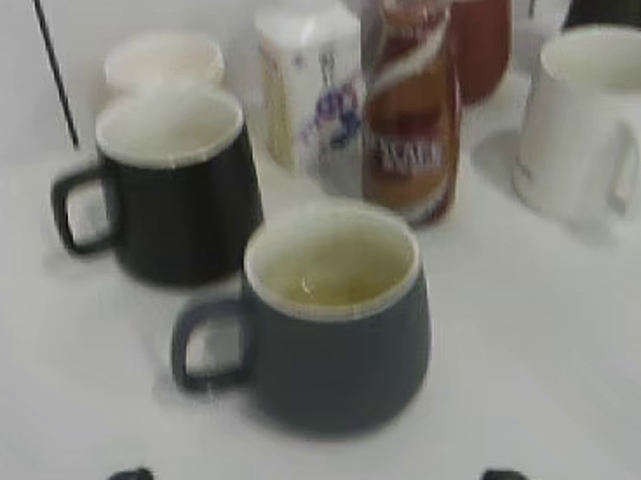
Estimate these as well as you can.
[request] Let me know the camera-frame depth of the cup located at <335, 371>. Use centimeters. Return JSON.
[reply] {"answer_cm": 36.3}
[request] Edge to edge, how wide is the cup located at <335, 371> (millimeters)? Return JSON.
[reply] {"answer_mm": 111}
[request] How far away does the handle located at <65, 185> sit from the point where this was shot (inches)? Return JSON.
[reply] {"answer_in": 17.7}
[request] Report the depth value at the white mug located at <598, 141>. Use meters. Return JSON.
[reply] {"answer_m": 0.473}
